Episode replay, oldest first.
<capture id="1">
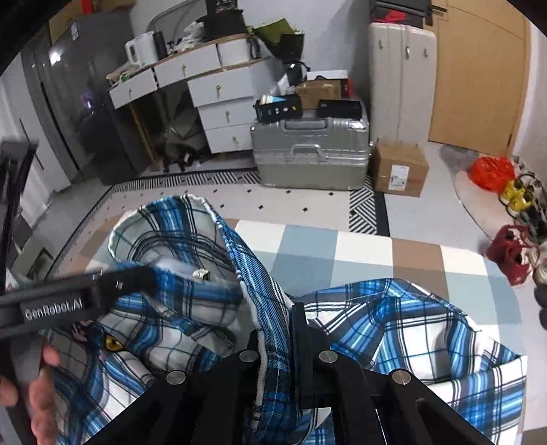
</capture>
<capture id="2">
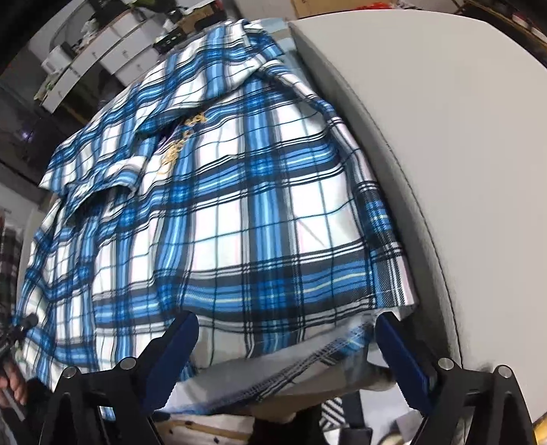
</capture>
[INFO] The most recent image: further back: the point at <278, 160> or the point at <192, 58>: the point at <192, 58>
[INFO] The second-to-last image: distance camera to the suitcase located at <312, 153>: 91.9 cm
